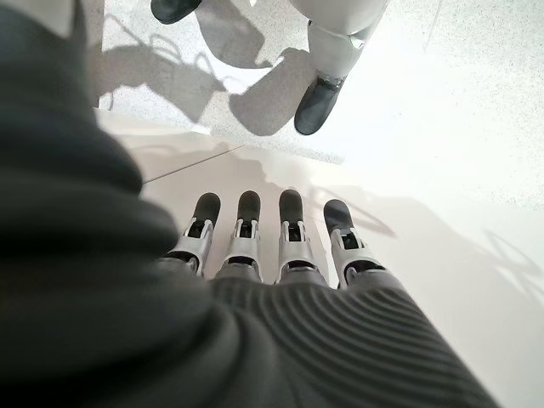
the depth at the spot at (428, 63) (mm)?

478 mm.

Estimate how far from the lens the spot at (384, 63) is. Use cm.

Maybe 49.1 cm.

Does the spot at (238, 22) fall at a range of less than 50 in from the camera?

yes

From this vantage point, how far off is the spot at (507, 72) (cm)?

I'd estimate 45.5 cm.

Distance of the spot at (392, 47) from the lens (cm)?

Roughly 48.1 cm from the viewpoint.

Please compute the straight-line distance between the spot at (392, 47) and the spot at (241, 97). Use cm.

My estimate is 30.7 cm.

